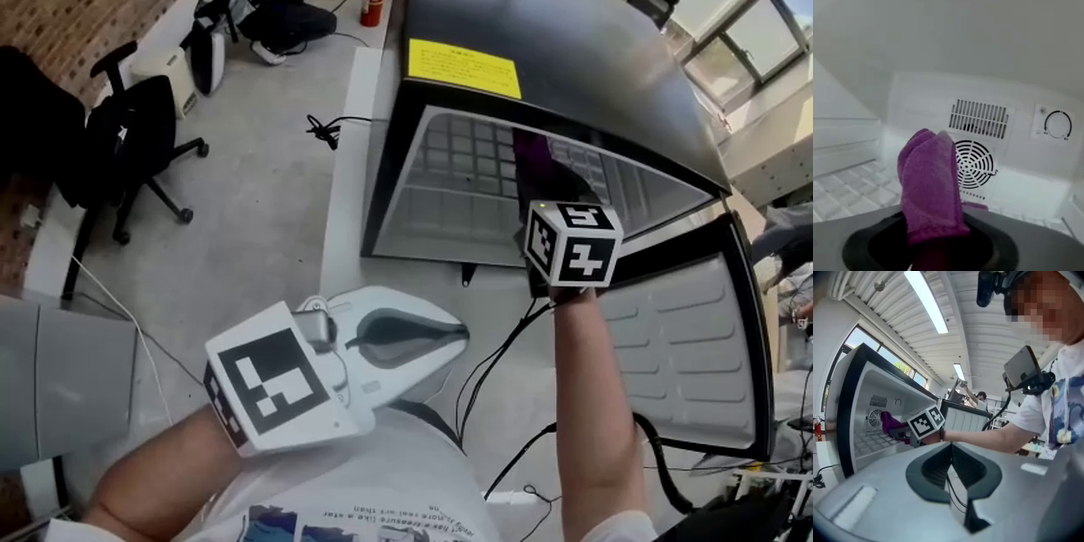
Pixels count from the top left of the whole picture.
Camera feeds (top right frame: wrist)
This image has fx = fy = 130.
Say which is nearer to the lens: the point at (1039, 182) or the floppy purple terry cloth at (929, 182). The floppy purple terry cloth at (929, 182)
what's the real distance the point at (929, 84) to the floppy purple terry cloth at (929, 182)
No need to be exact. 17 centimetres
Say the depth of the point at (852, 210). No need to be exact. 11 centimetres
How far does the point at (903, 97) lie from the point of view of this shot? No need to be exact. 23 centimetres
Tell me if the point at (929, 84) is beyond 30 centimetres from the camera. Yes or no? No
